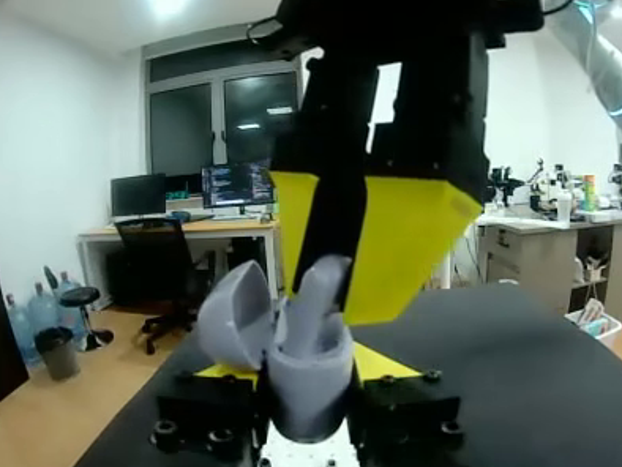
### What's the distance from my viewpoint to the case at pixel (294, 347), in m?
0.08 m.

### What's the distance from my viewpoint to pixel (251, 104), in m?
2.90 m.

### What's the distance from my viewpoint to pixel (460, 261), in m?
2.23 m.

### What's the distance from my viewpoint to pixel (449, 213), in m?
0.06 m.

### What's the distance from my viewpoint to pixel (253, 57), in m?
2.80 m.

### What's the distance from my viewpoint to pixel (27, 144), in m?
1.64 m.

